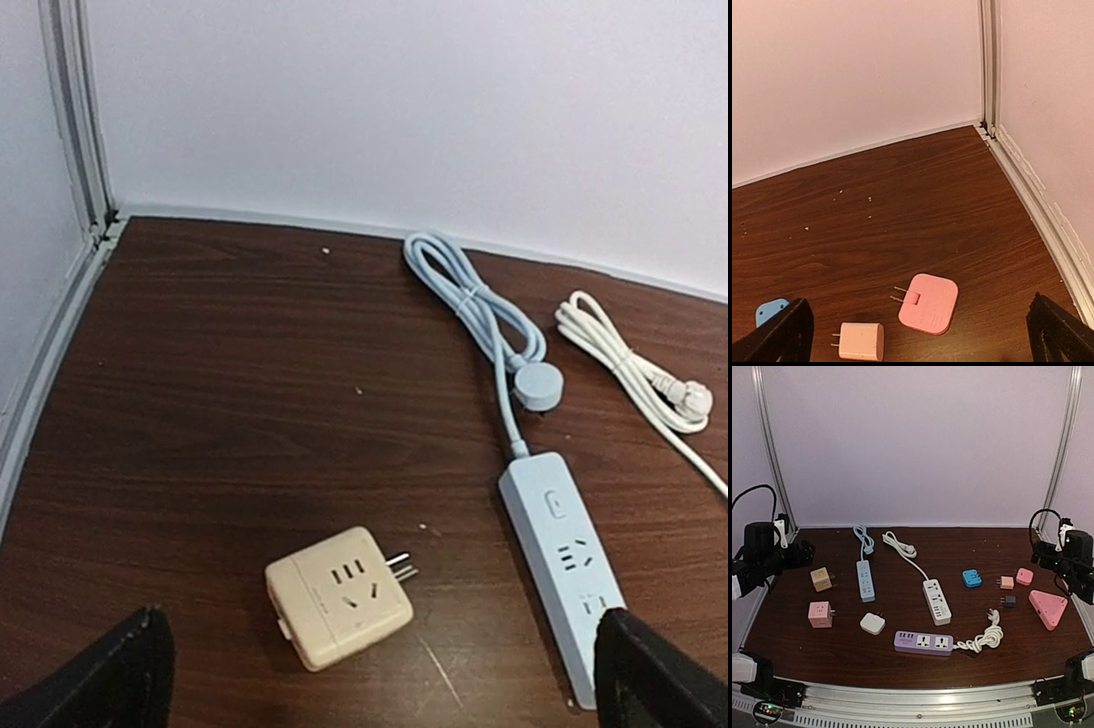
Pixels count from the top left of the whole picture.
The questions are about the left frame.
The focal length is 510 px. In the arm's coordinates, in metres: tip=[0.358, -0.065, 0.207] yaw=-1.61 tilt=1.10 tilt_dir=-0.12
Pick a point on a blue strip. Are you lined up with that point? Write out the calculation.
Blue strip: pixel (568, 569)
Going straight down, the gripper lands at: (324, 693)
Error right in the picture ~ 0.144 m
Error up in the picture ~ 0.071 m
Picture right, in the arm's axes = (cos(yaw), sin(yaw)) = (cos(-1.61), sin(-1.61)) = (-0.039, -0.999)
Picture up, in the arm's axes = (-sin(yaw), cos(yaw)) = (0.999, -0.039)
Move = error right * picture right + error up * picture up = 0.144 * (-0.039, -0.999) + 0.071 * (0.999, -0.039) = (0.065, -0.147) m
Goal = tip + move = (0.358, -0.065) + (0.065, -0.147) = (0.423, -0.212) m
Length of the move = sqrt(0.065**2 + (-0.147)**2) = 0.161 m
Lined up (within 0.02 m)? 0.161 >= 0.02, so no
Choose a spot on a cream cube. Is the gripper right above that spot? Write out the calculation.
Cream cube: pixel (339, 596)
Going straight down, the gripper lands at: (324, 693)
Error right in the picture ~ 0.001 m
Error up in the picture ~ 0.044 m
Picture right, in the arm's axes = (cos(yaw), sin(yaw)) = (cos(-1.61), sin(-1.61)) = (-0.039, -0.999)
Picture up, in the arm's axes = (-sin(yaw), cos(yaw)) = (0.999, -0.039)
Move = error right * picture right + error up * picture up = 0.001 * (-0.039, -0.999) + 0.044 * (0.999, -0.039) = (0.044, -0.003) m
Goal = tip + move = (0.358, -0.065) + (0.044, -0.003) = (0.402, -0.068) m
Length of the move = sqrt(0.044**2 + (-0.003)**2) = 0.044 m
Lined up (within 0.02 m)? 0.044 >= 0.02, so no
